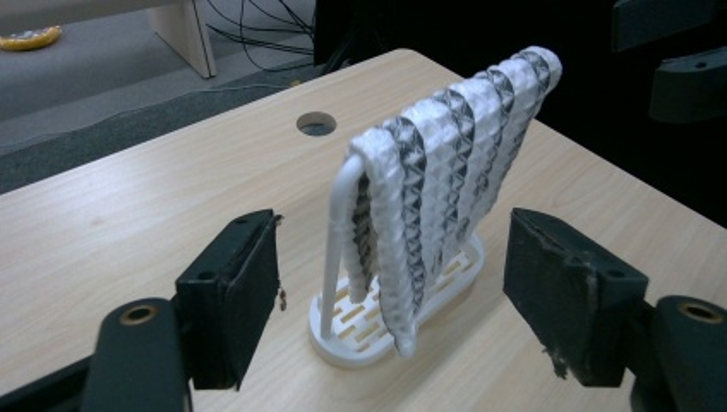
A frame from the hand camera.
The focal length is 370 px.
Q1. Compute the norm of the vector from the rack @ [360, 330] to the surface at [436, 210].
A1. Approximately 14.0 centimeters.

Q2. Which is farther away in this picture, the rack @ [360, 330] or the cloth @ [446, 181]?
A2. The rack.

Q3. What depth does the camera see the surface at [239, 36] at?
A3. Approximately 186.1 centimeters.

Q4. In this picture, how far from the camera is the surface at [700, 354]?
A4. Approximately 5.0 centimeters.

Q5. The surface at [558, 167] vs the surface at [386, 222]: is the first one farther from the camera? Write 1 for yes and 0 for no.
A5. 1

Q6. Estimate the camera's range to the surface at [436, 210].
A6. Approximately 18.2 centimeters.

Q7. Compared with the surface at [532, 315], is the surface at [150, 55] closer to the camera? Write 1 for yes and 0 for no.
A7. 0

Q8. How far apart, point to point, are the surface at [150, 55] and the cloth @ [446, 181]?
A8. Approximately 197.5 centimeters.

